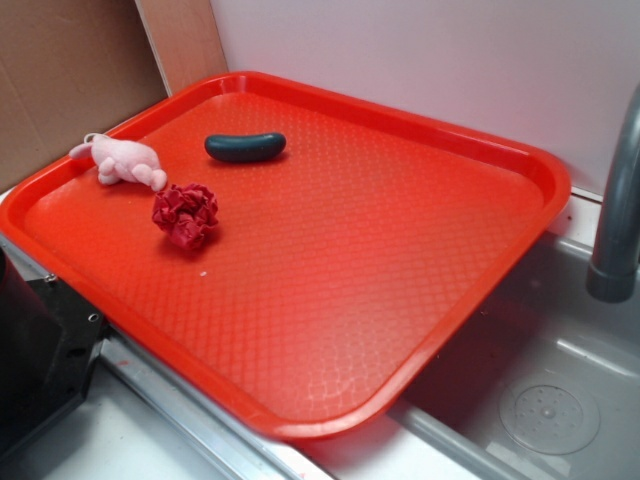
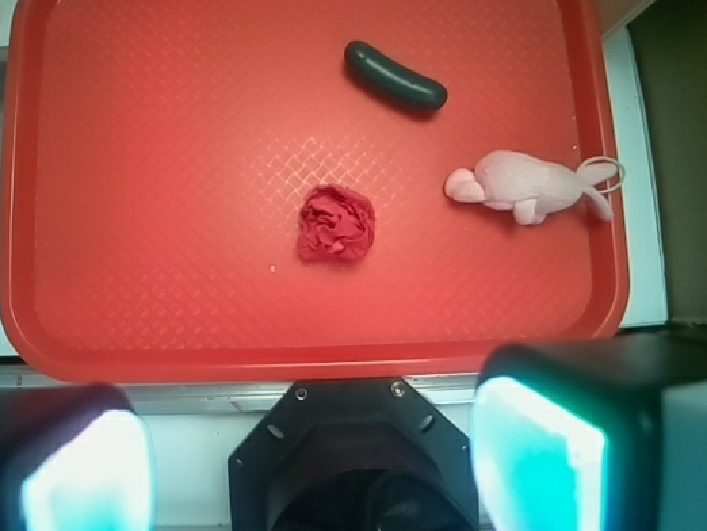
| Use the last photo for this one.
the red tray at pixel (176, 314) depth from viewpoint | 0.286 meters |
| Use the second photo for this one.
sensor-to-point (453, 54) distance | 0.315 meters |
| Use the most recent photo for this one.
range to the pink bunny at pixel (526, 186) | 0.279 meters |
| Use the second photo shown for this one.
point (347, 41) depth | 0.308 meters |
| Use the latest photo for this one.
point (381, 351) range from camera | 0.293 meters |
